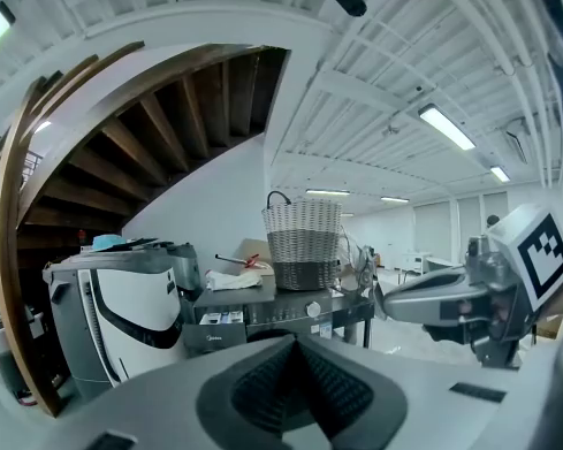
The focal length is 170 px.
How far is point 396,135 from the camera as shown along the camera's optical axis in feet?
7.157

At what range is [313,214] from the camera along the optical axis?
0.742m

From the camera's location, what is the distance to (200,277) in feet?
6.267

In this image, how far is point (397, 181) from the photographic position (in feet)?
12.758

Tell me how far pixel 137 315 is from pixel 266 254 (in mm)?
1474

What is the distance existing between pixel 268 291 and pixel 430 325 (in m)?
0.723

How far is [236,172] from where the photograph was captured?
6.942 feet

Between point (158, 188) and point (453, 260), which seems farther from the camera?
point (453, 260)

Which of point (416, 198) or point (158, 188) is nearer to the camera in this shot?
point (158, 188)

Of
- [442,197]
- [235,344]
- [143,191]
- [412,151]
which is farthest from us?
[442,197]

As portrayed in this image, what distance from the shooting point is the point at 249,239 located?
210.4 centimetres

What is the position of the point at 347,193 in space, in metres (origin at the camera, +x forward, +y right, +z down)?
(4.650, 1.819, -0.899)

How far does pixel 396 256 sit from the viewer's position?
568.4 centimetres

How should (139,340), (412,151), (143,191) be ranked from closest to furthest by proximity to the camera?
(139,340)
(143,191)
(412,151)

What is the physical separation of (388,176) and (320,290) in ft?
13.310

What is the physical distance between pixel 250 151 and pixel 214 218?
965 mm

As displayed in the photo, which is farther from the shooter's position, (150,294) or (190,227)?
(190,227)

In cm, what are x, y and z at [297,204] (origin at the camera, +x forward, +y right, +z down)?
(74.4, 6.9, -9.0)

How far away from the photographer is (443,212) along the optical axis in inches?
172.26

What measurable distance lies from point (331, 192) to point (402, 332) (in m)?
3.721

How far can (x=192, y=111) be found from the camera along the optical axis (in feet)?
3.838

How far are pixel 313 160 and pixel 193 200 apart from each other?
222.8 centimetres

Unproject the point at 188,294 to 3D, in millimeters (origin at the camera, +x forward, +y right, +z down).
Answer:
(1357, -835, 591)
